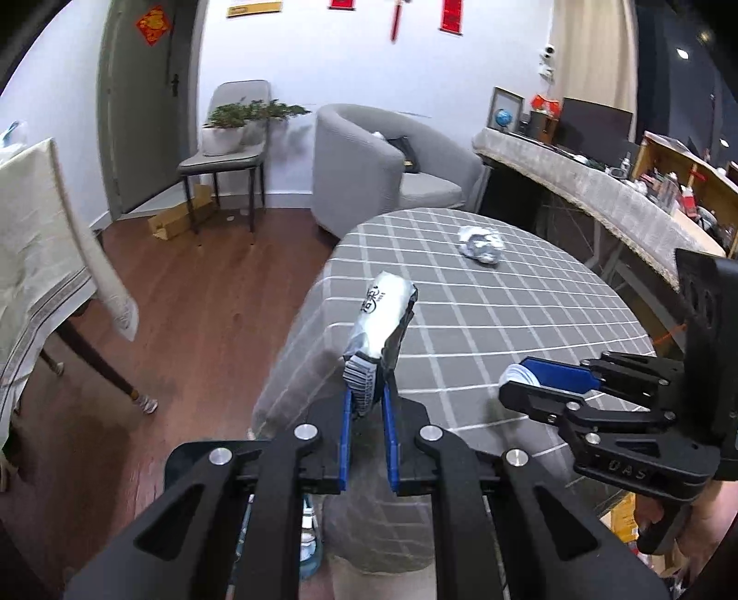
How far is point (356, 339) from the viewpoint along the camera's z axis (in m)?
0.106

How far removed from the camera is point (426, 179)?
123.1 centimetres

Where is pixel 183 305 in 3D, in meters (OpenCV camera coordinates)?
(-0.701, 0.000, 0.922)

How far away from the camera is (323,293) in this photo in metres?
0.260

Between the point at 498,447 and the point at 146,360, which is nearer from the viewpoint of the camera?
the point at 498,447

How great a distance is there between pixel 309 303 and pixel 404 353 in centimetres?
11.8

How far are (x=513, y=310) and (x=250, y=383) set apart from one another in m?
0.707

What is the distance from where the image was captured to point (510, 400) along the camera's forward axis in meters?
0.145

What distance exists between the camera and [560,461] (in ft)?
0.481

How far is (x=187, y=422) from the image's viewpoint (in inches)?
23.75

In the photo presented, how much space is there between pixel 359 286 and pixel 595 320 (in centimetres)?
31.5

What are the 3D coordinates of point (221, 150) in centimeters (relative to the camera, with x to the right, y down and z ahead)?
(-68.8, -73.6, 106.6)

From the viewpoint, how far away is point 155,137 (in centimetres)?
155.5

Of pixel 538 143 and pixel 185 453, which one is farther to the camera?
pixel 538 143

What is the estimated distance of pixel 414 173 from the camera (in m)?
1.300

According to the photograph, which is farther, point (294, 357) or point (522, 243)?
point (522, 243)

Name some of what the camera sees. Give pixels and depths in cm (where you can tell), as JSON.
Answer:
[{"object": "long counter", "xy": [600, 185]}, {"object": "round table", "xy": [508, 300], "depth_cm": 28.9}, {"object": "potted plant", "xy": [226, 139], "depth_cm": 103.5}, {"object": "grey armchair", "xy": [369, 166], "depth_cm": 89.3}, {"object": "crumpled silver wrapper", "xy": [480, 243], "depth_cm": 32.5}]

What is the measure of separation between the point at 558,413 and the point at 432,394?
91mm
